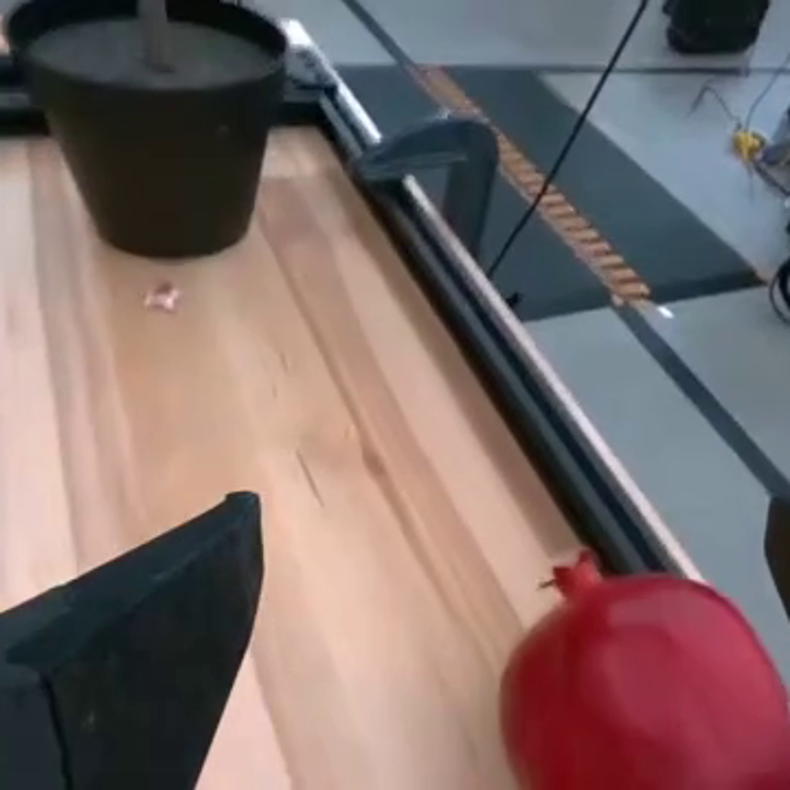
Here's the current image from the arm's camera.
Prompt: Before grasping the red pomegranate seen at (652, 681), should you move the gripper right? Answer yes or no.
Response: Yes.

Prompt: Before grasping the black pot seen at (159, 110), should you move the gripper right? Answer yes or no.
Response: No.

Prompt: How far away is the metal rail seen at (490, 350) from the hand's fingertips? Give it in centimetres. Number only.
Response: 23.4

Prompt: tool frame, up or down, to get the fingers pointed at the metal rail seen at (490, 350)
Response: down

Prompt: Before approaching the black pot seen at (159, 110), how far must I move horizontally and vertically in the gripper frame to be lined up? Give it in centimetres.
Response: 13.7 to the left and 6.6 up

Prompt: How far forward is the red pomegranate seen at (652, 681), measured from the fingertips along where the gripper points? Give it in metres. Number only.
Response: 0.050

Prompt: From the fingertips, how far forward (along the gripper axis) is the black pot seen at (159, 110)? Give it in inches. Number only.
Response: 8.7

